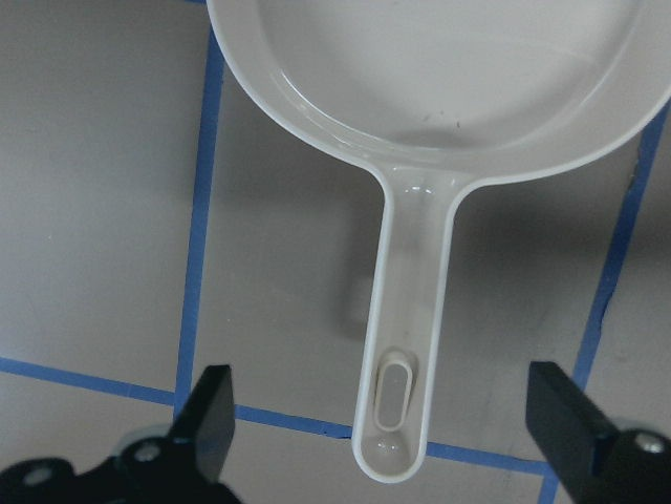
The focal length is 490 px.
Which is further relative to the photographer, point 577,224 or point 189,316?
point 189,316

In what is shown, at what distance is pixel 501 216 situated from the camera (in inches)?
10.80

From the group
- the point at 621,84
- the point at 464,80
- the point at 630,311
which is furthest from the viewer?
the point at 630,311

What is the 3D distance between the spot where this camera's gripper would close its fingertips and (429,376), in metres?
0.061

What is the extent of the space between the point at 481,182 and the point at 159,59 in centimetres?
18.8

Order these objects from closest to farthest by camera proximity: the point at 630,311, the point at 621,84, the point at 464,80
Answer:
1. the point at 621,84
2. the point at 464,80
3. the point at 630,311

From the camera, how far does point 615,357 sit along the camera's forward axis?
0.287m

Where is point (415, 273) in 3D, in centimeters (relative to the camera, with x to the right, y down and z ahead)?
(3.1, 1.0, 21.0)

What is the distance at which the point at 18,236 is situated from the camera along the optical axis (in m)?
0.297

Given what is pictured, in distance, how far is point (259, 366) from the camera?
0.304 meters

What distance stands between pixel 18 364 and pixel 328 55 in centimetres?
27.6

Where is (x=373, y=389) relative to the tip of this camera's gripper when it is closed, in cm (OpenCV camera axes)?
(0.2, 2.2, 5.5)

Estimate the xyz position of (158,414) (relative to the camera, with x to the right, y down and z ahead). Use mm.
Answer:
(-120, 106, 316)

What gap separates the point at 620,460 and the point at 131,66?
28.5cm

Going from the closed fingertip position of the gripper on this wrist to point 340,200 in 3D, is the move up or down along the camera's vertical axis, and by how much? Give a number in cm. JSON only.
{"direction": "up", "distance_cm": 6.7}

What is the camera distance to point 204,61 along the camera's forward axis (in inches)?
10.56

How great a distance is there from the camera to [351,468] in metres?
0.315

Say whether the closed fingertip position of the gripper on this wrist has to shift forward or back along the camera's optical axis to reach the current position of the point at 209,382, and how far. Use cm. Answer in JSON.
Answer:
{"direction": "back", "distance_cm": 2.8}

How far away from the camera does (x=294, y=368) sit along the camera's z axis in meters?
0.303

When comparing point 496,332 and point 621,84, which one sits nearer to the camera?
point 621,84

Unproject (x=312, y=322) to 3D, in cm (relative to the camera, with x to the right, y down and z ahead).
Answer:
(-1.9, 4.3, 29.5)

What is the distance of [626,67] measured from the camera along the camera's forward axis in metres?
0.235

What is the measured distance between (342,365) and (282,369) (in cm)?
3.7

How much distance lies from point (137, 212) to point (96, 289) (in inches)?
2.23

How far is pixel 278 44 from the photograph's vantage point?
0.850ft

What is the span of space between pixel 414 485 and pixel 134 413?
187mm
